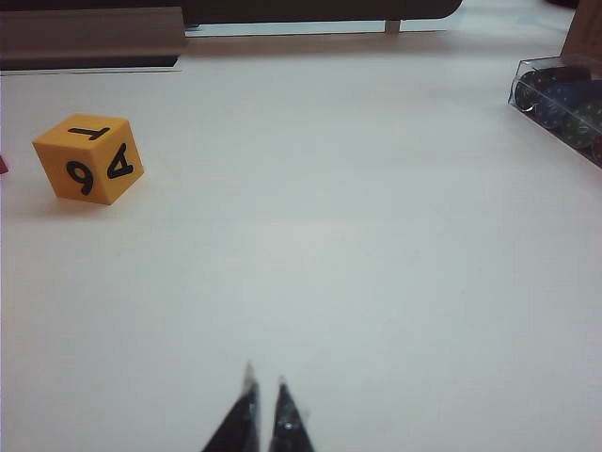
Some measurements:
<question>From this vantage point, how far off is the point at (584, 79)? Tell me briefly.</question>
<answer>Maybe 16.4 inches.</answer>
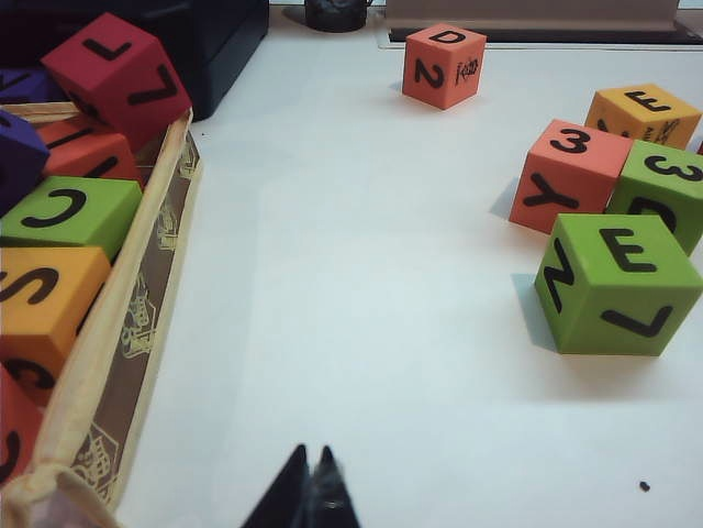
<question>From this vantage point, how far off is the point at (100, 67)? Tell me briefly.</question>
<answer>Maybe 11.0 inches.</answer>
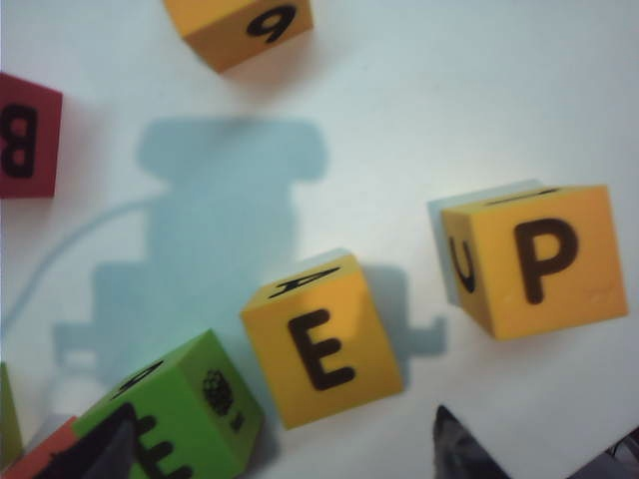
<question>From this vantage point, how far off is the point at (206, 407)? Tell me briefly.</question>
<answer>Maybe 7.0 inches.</answer>
